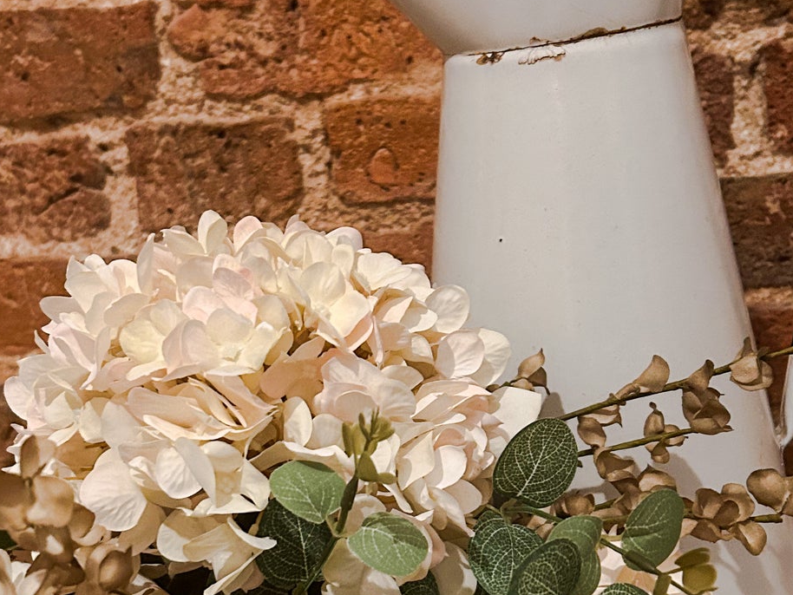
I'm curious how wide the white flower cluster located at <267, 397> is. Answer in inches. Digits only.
6.7
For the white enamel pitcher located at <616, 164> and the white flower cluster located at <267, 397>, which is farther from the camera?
white enamel pitcher
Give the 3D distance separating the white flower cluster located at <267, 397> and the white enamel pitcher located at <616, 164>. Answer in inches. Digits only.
6.7
